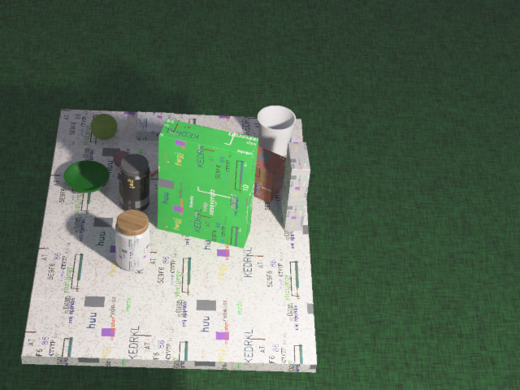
Q: Length of the jar located at 132,240 (longest side)?
A: 0.13 meters.
Q: What's the grasp width for the jar located at 132,240?
A: 0.07 meters.
Q: Let's figure out how wide the cup is.
A: 0.08 meters.
